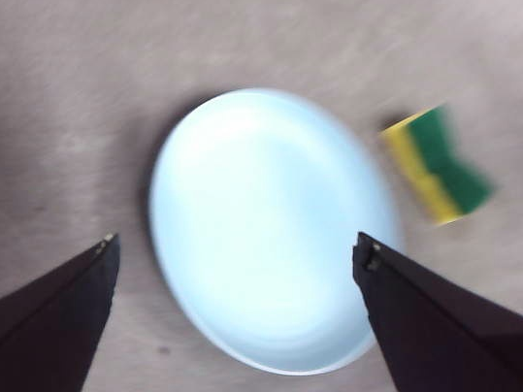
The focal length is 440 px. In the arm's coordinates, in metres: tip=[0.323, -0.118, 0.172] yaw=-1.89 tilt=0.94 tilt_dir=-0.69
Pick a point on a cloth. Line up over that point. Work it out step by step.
Cloth: at (439, 162)
Spot straight below the gripper: (116, 321)
Gap right in the image ≈ 0.270 m
Gap up in the image ≈ 0.152 m
Image right, in the arm's axes = (cos(yaw), sin(yaw)) = (cos(-1.89), sin(-1.89)) = (-0.314, -0.949)
Image up, in the arm's axes = (-sin(yaw), cos(yaw)) = (0.949, -0.314)
Move = gap right · image right + gap up · image up = 0.270 · (-0.314, -0.949) + 0.152 · (0.949, -0.314) = (0.059, -0.304) m
Target = tip + move = (0.323, -0.118) + (0.059, -0.304) = (0.382, -0.422) m
Length of the move = √(0.059² + (-0.304)²) = 0.310 m
Lined up to begin with (within 0.02 m)? 0.310 ≥ 0.02, so no
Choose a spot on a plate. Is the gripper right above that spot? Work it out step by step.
Plate: at (274, 228)
Spot straight below the gripper: (116, 321)
Gap right in the image ≈ 0.107 m
Gap up in the image ≈ 0.072 m
Image right, in the arm's axes = (cos(yaw), sin(yaw)) = (cos(-1.89), sin(-1.89)) = (-0.314, -0.949)
Image up, in the arm's axes = (-sin(yaw), cos(yaw)) = (0.949, -0.314)
Move = gap right · image right + gap up · image up = 0.107 · (-0.314, -0.949) + 0.072 · (0.949, -0.314) = (0.035, -0.124) m
Target = tip + move = (0.323, -0.118) + (0.035, -0.124) = (0.358, -0.242) m
Length of the move = √(0.035² + (-0.124)²) = 0.129 m
Lined up (within 0.02 m)? 0.129 ≥ 0.02, so no
